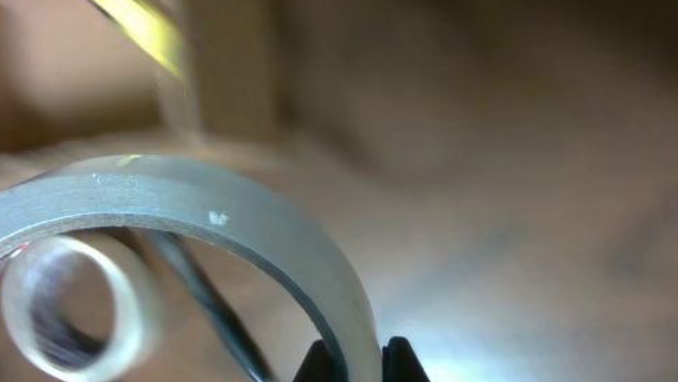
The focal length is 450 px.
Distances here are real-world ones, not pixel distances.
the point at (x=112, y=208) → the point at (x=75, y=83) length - 28.8 cm.
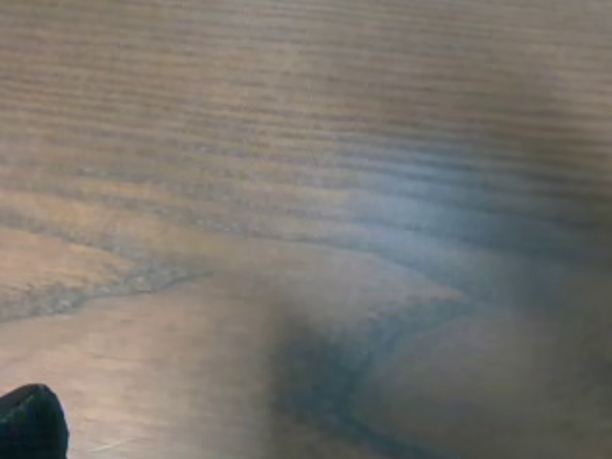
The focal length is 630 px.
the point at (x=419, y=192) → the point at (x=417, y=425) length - 7.2 cm.
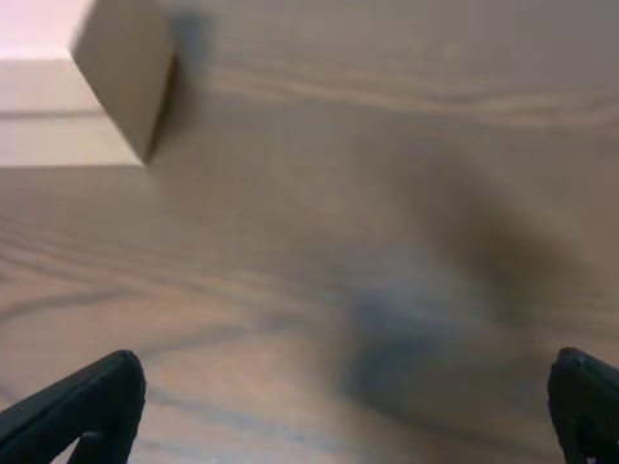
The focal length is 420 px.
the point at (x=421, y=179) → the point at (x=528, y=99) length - 12.5 cm.
